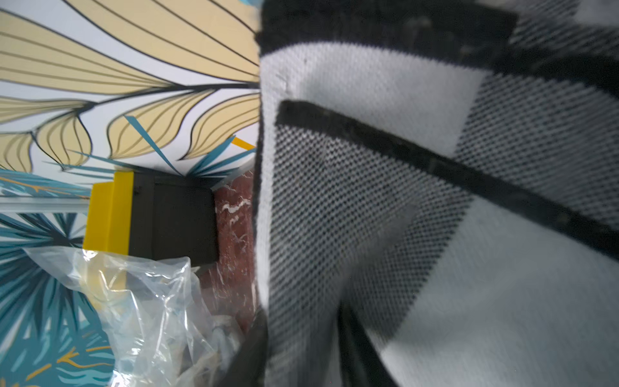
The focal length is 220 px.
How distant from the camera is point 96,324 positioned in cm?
55.7

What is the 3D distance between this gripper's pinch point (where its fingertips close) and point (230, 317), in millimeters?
282

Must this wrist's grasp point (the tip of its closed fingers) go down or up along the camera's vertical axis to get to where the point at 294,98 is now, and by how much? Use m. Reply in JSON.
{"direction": "up", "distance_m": 0.078}

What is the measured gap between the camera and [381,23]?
63mm

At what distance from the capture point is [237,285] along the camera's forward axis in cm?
32.5

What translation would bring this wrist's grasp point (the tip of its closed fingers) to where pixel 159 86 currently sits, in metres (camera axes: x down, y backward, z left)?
(-0.135, -0.093, 0.126)

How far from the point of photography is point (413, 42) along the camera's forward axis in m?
0.063

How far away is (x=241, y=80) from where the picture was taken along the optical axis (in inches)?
7.30

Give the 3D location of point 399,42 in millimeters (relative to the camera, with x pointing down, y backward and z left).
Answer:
(-40, -63, -28)

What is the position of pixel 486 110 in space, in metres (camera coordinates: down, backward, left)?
(-0.023, -0.068, -0.057)

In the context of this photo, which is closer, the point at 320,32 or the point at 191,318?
the point at 320,32

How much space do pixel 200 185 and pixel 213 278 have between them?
17.2cm

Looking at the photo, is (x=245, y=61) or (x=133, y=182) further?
(x=133, y=182)

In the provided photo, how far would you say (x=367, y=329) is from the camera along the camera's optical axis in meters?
0.085

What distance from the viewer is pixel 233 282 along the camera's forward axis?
337 millimetres

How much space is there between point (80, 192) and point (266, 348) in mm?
669

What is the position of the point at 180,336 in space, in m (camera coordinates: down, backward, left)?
(0.170, -0.270, 0.154)

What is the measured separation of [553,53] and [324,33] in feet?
0.212

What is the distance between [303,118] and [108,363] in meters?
0.829

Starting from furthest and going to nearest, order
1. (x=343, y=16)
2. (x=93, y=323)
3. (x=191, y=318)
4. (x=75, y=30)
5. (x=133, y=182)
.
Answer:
(x=93, y=323), (x=133, y=182), (x=191, y=318), (x=75, y=30), (x=343, y=16)

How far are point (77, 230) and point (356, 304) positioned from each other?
30.81 inches

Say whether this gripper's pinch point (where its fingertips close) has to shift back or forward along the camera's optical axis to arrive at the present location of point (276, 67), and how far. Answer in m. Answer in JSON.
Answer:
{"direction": "back", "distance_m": 0.027}

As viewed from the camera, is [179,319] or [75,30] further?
[179,319]

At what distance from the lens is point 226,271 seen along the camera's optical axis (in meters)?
0.364

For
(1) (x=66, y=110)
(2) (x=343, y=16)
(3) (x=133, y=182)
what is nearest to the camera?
(2) (x=343, y=16)

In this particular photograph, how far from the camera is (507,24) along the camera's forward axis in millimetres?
61

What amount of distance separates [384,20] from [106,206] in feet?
1.376
